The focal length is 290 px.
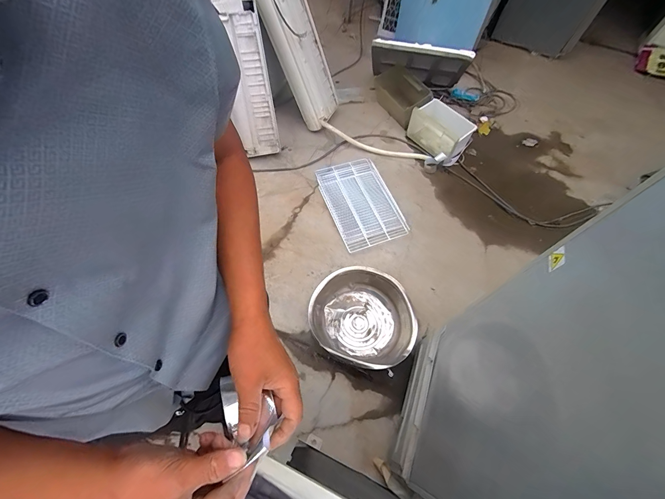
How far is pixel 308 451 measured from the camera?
113.6cm

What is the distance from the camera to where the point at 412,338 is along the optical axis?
4.072 feet

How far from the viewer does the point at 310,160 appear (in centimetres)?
197.1

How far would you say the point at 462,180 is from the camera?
6.343ft

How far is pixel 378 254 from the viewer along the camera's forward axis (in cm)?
158.3

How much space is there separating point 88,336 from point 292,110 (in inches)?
84.04

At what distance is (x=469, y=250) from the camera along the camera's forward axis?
1.66m

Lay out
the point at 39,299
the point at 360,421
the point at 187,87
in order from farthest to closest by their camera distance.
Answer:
the point at 360,421, the point at 187,87, the point at 39,299

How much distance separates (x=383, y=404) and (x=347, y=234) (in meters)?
0.85

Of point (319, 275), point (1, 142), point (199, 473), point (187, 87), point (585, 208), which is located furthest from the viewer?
point (585, 208)

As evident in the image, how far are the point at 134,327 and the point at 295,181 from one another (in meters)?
1.66

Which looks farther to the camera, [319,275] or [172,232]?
[319,275]

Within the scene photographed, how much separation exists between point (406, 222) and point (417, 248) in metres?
0.16

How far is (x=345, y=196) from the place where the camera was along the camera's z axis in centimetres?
176.0

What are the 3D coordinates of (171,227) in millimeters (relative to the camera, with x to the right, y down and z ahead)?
(-144, -19, 263)

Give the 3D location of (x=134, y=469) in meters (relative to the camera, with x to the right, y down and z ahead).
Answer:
(-0.180, 0.200, 0.268)

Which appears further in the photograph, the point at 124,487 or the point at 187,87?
the point at 124,487

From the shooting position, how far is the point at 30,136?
0.15 meters

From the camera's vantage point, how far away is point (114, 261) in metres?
0.22

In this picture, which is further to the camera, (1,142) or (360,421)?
(360,421)

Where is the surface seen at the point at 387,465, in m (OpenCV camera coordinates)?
(0.209, 0.826, 1.123)

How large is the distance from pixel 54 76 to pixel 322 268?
4.523 feet

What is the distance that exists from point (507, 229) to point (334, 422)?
1418 mm
